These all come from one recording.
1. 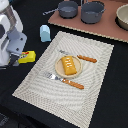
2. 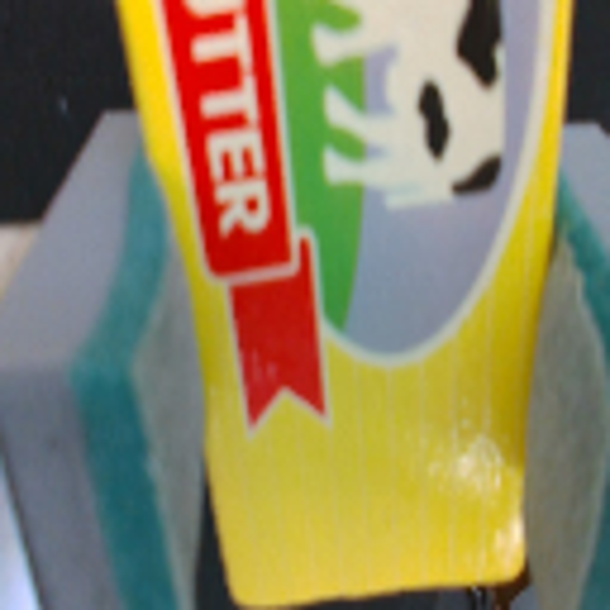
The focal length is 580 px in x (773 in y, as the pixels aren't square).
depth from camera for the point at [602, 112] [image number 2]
roughly 21.3 cm
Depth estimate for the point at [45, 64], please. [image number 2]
roughly 21.0 cm
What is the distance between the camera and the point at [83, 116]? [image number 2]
roughly 21.4 cm
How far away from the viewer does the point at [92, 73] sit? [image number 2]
roughly 21.0 cm
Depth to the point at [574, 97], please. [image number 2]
roughly 21.2 cm
